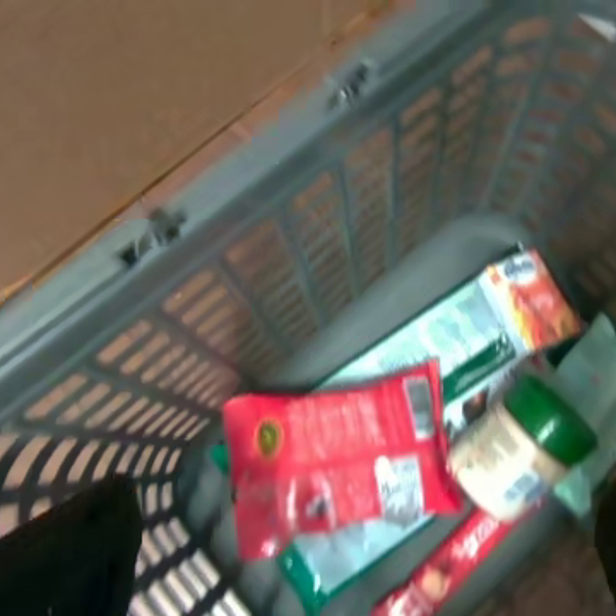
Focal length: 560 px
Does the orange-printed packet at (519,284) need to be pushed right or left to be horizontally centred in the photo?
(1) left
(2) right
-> 1
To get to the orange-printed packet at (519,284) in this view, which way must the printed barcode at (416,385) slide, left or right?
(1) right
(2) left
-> 1
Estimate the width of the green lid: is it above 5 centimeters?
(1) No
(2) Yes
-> 1
